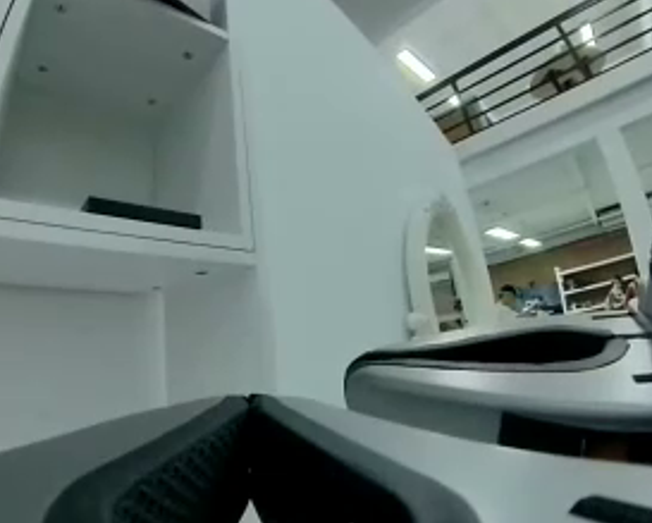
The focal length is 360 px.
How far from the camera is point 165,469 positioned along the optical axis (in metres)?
0.065

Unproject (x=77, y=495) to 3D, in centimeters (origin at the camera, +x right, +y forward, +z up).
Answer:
(-4.1, 4.9, -4.3)

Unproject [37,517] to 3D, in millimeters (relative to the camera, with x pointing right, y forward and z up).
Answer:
(-43, 40, -43)

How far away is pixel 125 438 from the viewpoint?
0.229ft

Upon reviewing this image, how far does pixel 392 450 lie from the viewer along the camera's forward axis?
3.11 inches

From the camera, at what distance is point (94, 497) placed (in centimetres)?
4.9

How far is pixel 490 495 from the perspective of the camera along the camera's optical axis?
60 mm

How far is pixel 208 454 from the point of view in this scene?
0.082 m

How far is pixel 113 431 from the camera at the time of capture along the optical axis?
0.237ft

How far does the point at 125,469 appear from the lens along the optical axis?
2.31 inches

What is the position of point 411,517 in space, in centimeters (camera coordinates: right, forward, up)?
(1.6, 5.7, -4.4)

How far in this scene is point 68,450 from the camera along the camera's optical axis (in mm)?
60
